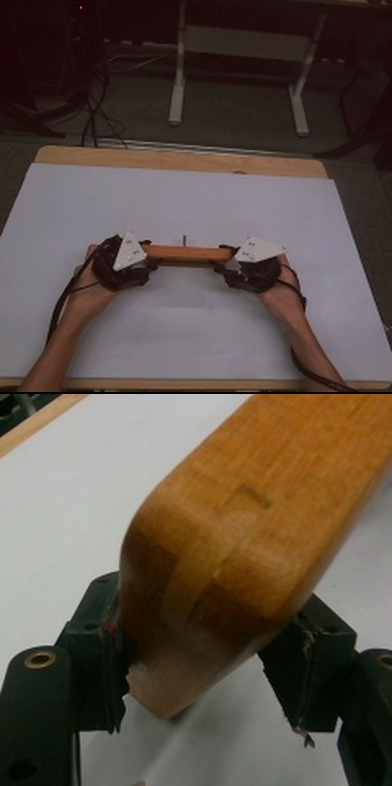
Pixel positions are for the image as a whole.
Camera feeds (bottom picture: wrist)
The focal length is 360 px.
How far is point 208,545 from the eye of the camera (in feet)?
0.172

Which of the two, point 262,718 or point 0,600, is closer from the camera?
point 262,718

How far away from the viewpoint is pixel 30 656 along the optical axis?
69mm

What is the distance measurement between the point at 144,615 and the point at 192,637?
0.43 inches

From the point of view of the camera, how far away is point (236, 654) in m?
0.062

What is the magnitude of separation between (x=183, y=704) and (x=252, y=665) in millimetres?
59

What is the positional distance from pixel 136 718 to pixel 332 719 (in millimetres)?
88

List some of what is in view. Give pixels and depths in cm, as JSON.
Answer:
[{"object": "wooden bar", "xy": [239, 533], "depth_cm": 5.2}]

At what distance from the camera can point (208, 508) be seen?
0.053 metres

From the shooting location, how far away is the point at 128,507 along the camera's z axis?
0.234 meters

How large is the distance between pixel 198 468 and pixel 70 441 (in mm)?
298

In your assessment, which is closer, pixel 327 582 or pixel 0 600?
pixel 327 582

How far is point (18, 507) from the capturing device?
0.258m

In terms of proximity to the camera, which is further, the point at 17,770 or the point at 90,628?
the point at 90,628

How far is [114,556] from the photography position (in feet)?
0.682

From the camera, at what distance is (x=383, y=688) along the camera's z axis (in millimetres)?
66

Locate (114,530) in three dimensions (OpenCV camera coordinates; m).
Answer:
(-0.052, -0.038, 0.222)

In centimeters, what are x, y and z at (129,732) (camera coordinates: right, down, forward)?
(-2.7, 5.9, 14.3)
